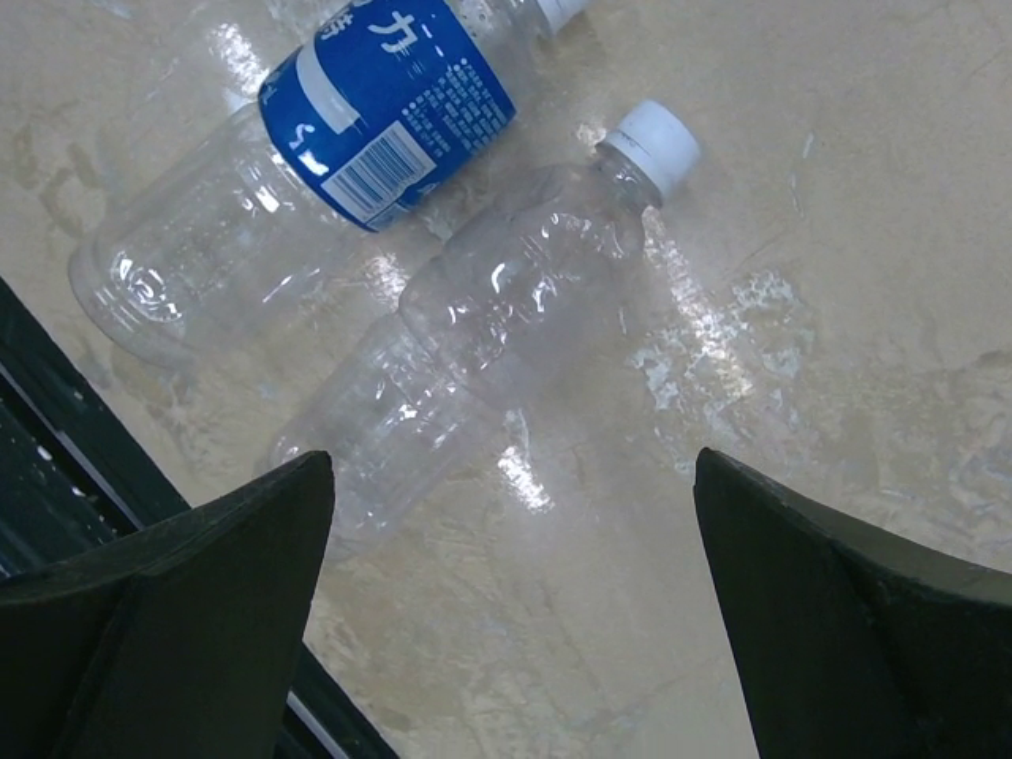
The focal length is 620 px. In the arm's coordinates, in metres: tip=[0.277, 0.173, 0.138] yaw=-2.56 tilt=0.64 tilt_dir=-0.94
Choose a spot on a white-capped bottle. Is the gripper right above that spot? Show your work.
White-capped bottle: at (500, 312)
Going straight down, the gripper lands at: (526, 372)
Error right in the image ~ -0.008 m
Error up in the image ~ 0.027 m
Image right, in the arm's axes = (cos(yaw), sin(yaw)) = (cos(-2.56), sin(-2.56)) = (-0.836, -0.549)
Image up, in the arm's axes = (-sin(yaw), cos(yaw)) = (0.549, -0.836)
Move = error right * image right + error up * image up = -0.008 * (-0.836, -0.549) + 0.027 * (0.549, -0.836) = (0.022, -0.018) m
Target = tip + move = (0.277, 0.173) + (0.022, -0.018) = (0.299, 0.155) m
Distance to move = sqrt(0.022**2 + (-0.018)**2) = 0.028 m
Lined up (within 0.02 m)? 0.028 >= 0.02, so no
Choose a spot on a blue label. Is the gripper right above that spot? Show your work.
Blue label: at (381, 106)
Going straight down, the gripper lands at: (526, 372)
Error right in the image ~ -0.044 m
Error up in the image ~ 0.093 m
Image right, in the arm's axes = (cos(yaw), sin(yaw)) = (cos(-2.56), sin(-2.56)) = (-0.836, -0.549)
Image up, in the arm's axes = (-sin(yaw), cos(yaw)) = (0.549, -0.836)
Move = error right * image right + error up * image up = -0.044 * (-0.836, -0.549) + 0.093 * (0.549, -0.836) = (0.088, -0.054) m
Target = tip + move = (0.277, 0.173) + (0.088, -0.054) = (0.365, 0.119) m
Distance to move = sqrt(0.088**2 + (-0.054)**2) = 0.103 m
Lined up (within 0.02 m)? 0.103 >= 0.02, so no
